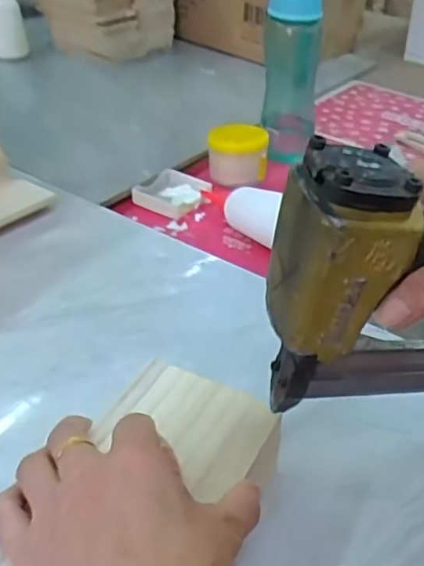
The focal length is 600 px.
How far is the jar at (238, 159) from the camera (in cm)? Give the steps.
Edges: (238, 123), (238, 187)
Physical size ≈ 8.4 cm
Apparent size = 187 − 123 = 64 px
Distance = focal length × physical size ÷ apparent size = 600 × 8.4 ÷ 64 = 78.8 cm
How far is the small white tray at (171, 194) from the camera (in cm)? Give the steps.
Edges: (137, 185), (197, 207)
Physical size ≈ 8.0 cm
Apparent size = √((197 − 137)² + (207 − 185)²) = 64 px
Distance = focal length × physical size ÷ apparent size = 600 × 8.0 ÷ 64 = 75.0 cm
